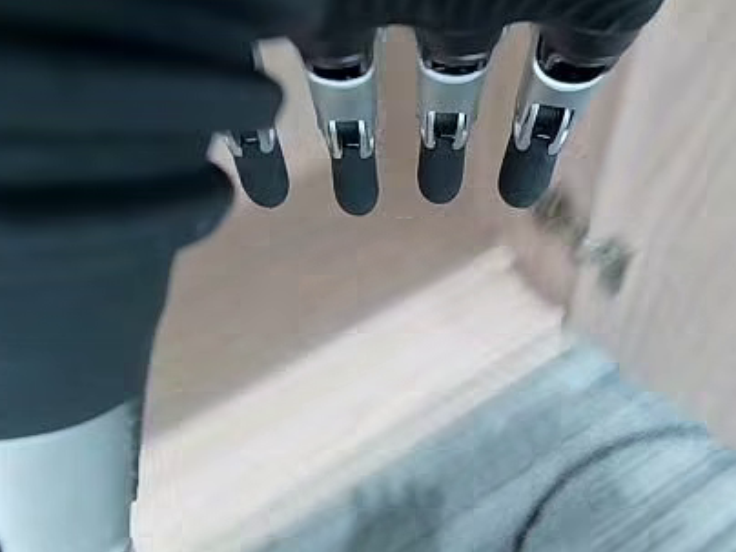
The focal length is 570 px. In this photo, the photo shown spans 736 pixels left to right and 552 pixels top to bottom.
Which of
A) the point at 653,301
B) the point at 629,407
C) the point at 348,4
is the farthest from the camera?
the point at 629,407

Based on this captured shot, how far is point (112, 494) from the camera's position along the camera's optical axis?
0.238 ft

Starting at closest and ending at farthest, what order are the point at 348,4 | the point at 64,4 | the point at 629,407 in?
the point at 64,4, the point at 348,4, the point at 629,407

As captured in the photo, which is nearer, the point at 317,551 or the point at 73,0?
the point at 73,0

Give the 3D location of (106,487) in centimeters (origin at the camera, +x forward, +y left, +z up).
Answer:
(7.0, 3.4, -2.7)

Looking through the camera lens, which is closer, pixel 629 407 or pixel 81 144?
pixel 81 144

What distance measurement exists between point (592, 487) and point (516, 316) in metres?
0.16

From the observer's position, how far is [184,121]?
5.5 centimetres

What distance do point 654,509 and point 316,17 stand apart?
54.2 centimetres

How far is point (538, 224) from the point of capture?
530mm

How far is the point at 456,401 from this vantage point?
0.56m

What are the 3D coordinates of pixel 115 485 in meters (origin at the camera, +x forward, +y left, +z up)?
(0.072, 0.033, -0.028)

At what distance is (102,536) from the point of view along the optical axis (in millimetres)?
74

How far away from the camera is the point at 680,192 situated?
1.336 ft

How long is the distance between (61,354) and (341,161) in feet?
0.47

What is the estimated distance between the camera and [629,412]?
21.37 inches

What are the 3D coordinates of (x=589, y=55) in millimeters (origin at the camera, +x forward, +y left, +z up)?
(134, -47, 47)

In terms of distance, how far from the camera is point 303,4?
0.200 feet

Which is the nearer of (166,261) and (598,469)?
(166,261)

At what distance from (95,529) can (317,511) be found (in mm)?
480

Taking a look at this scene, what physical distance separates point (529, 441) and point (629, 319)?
0.458ft

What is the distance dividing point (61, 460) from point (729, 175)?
16.31 inches

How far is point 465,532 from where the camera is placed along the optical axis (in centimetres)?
49.2
